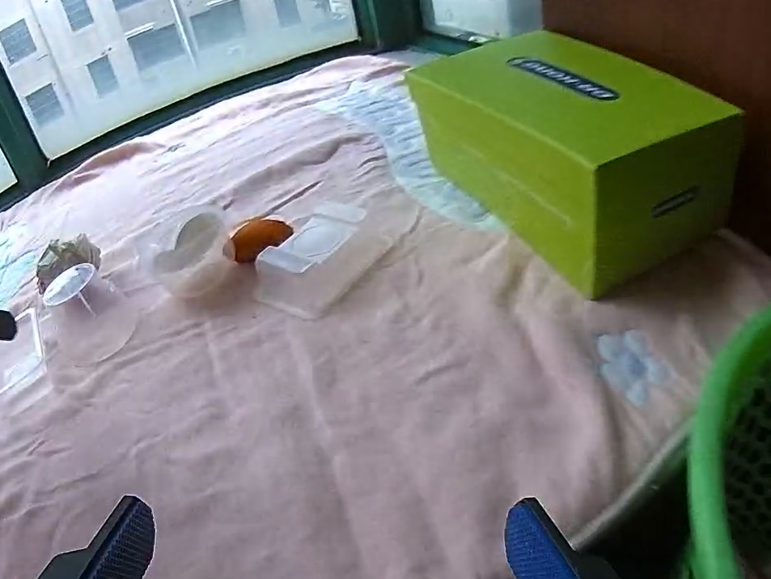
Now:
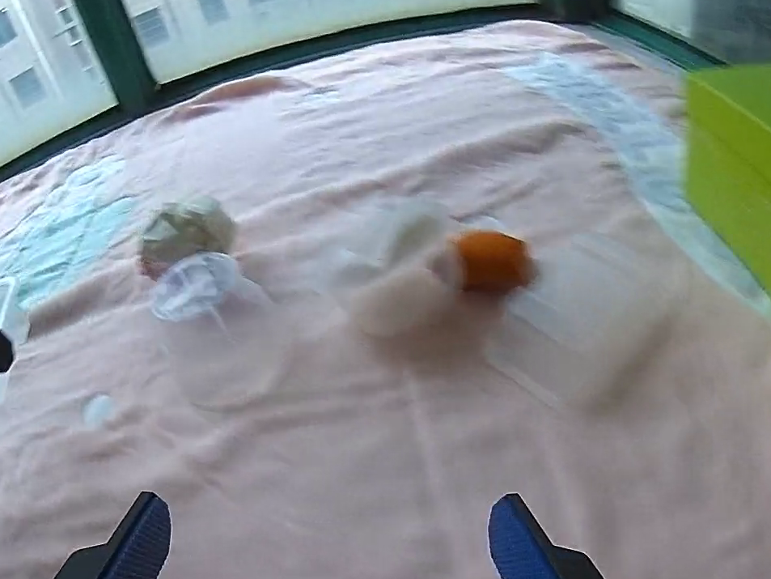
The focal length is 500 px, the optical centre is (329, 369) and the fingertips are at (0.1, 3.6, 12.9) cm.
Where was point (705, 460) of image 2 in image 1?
[411, 323]
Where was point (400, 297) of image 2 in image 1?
[203, 274]
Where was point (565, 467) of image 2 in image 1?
[301, 346]
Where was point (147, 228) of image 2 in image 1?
[40, 258]
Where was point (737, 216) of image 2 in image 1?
[457, 164]
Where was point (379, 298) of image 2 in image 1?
[191, 277]
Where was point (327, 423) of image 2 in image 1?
[155, 355]
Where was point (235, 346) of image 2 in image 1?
[102, 326]
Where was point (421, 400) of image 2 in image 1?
[212, 330]
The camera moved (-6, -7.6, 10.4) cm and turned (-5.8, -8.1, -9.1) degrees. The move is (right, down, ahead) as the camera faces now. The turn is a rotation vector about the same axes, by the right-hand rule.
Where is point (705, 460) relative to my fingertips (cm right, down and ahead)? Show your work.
Match in image 1: (411, 323)
Lens distortion: too large to triangulate
Estimated depth: about 15.2 cm
Right of the camera: about 14.7 cm
Down from the camera: about 3.5 cm
From the fingertips = (right, down, depth) - fingertips = (14.7, 3.5, 15.2) - (0.1, 3.6, 12.9) = (14.6, -0.1, 2.3) cm
Would closing now pinch that exact spot? no
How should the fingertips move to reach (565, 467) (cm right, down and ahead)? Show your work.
Match in image 1: (301, 346)
Lens distortion: too large to triangulate
Estimated depth: about 16.9 cm
Right of the camera: about 8.8 cm
Down from the camera: about 3.7 cm
From the fingertips = (right, down, depth) - fingertips = (8.8, 3.7, 16.9) - (0.1, 3.6, 12.9) = (8.7, 0.1, 4.0) cm
Would closing now pinch that exact spot? no
